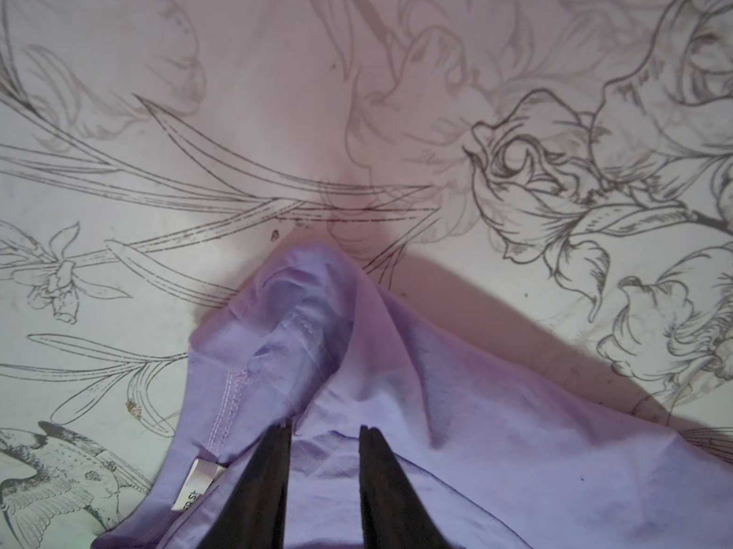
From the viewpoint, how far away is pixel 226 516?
0.06 m

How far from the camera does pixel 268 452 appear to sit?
7.8cm

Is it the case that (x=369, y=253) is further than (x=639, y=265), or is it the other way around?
(x=639, y=265)

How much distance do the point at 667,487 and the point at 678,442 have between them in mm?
29

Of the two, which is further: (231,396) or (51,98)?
(231,396)

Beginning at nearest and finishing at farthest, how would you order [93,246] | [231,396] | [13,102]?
1. [13,102]
2. [93,246]
3. [231,396]

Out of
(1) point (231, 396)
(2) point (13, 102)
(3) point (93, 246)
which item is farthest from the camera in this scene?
(1) point (231, 396)

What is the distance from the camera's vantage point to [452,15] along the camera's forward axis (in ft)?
0.27

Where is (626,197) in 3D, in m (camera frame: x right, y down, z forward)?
(0.086, -0.024, 0.117)

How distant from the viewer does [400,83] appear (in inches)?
3.46

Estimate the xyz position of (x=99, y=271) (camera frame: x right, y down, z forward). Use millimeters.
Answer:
(-92, -1, 96)

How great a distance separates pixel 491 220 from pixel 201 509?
186 mm

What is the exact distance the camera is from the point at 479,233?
114mm

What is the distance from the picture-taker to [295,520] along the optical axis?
0.574ft

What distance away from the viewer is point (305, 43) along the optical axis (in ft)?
0.26

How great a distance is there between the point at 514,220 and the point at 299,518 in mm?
180

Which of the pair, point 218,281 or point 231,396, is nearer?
point 218,281

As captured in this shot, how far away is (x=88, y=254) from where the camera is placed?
9.3 cm

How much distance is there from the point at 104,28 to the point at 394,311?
11.4 centimetres

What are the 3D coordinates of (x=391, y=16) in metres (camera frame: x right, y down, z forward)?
(0.006, -0.062, 0.081)

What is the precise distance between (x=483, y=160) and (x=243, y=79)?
7.4 centimetres

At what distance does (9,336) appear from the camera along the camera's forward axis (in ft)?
0.33
